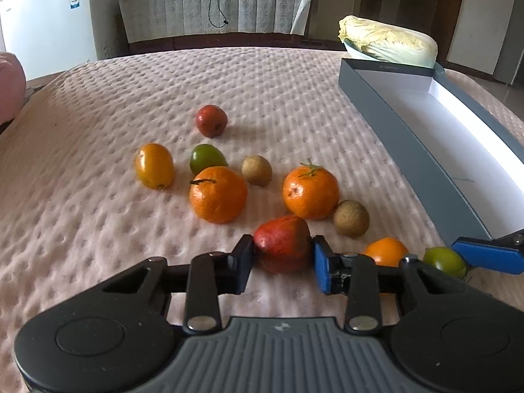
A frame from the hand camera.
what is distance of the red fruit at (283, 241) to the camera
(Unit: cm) 13.8
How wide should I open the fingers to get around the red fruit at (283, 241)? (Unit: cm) 3.0
